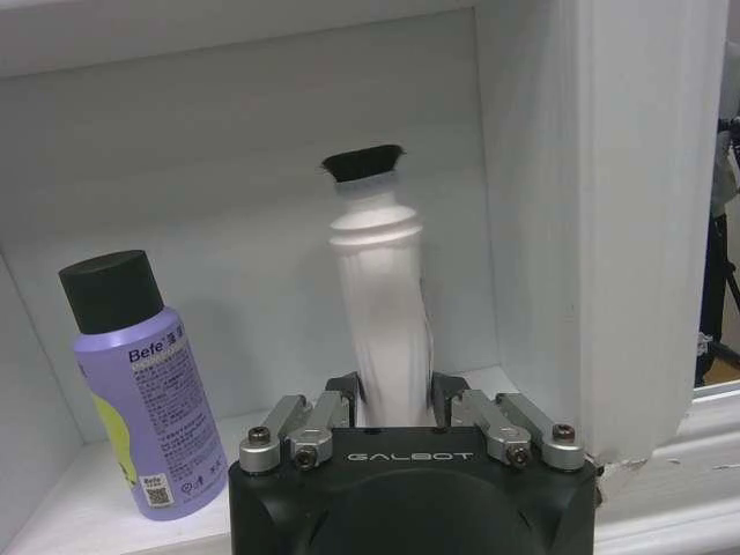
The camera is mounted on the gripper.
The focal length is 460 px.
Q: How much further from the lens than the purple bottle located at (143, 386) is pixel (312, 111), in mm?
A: The range offset of pixel (312, 111) beyond the purple bottle located at (143, 386) is 48mm.
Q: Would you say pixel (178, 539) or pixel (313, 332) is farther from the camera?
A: From the camera's viewpoint, the farther of pixel (178, 539) and pixel (313, 332) is pixel (313, 332).
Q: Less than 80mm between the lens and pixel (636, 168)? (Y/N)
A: N
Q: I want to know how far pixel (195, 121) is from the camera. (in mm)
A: The depth at pixel (195, 121) is 229mm.
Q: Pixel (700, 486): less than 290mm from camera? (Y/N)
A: Y
